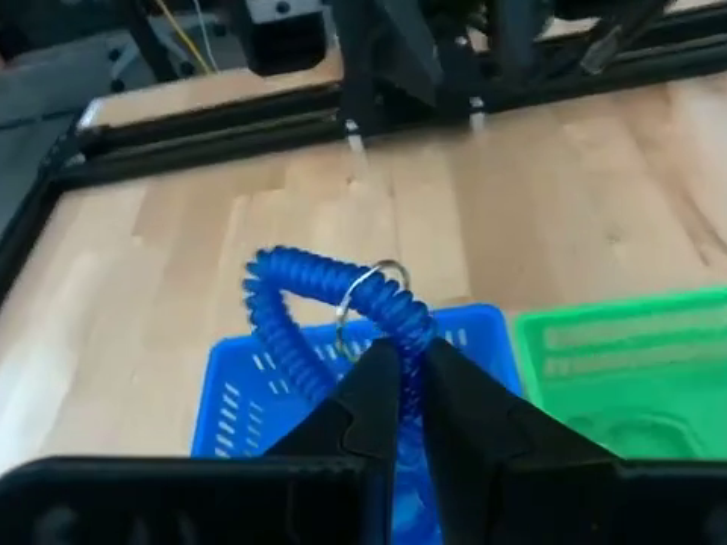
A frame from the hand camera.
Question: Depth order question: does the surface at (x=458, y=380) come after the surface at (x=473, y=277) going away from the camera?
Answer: Nope

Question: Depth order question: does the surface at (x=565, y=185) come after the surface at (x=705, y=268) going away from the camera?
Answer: Yep

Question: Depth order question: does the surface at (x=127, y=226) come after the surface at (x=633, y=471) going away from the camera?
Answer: Yep

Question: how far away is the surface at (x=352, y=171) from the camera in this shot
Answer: 0.417 meters

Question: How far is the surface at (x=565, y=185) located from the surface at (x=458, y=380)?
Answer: 0.315 meters

